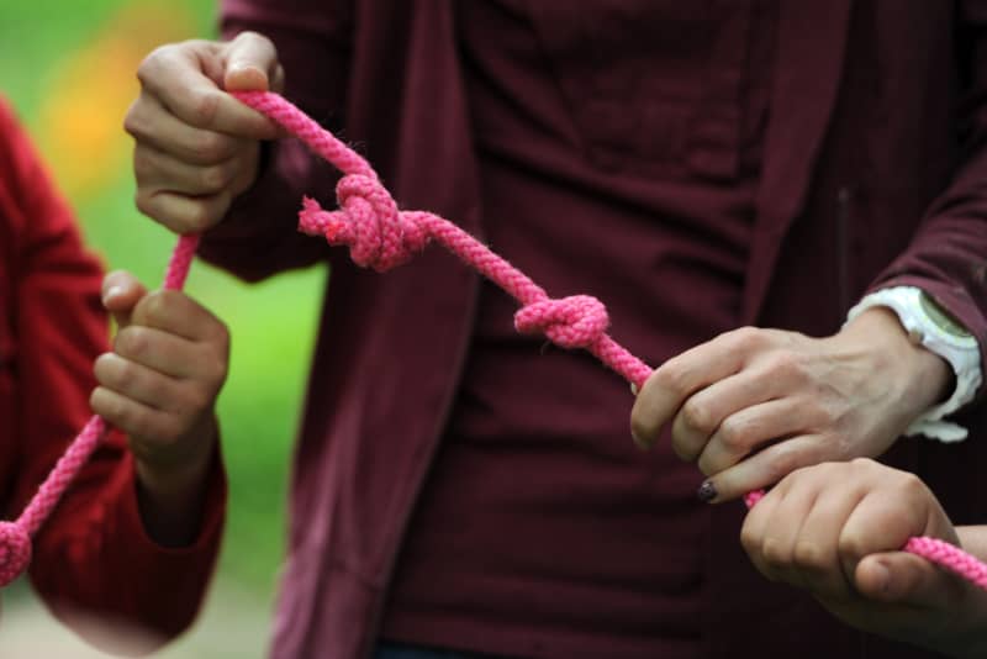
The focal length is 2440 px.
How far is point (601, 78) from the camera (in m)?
1.10
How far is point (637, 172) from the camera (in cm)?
109.9
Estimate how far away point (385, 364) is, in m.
1.13
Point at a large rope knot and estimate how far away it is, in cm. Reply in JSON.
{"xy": [365, 223], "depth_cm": 95.8}
